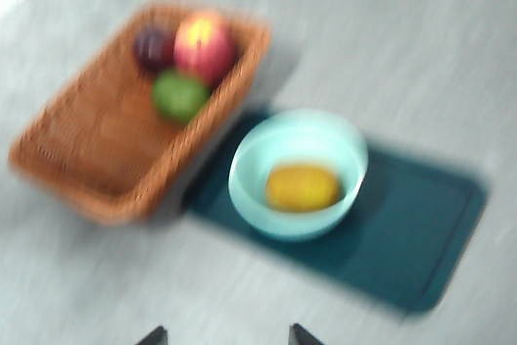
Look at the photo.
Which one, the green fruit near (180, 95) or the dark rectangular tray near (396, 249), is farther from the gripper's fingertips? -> the green fruit
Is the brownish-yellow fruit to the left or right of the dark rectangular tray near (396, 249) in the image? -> left
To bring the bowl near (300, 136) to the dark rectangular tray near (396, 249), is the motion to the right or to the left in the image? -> right
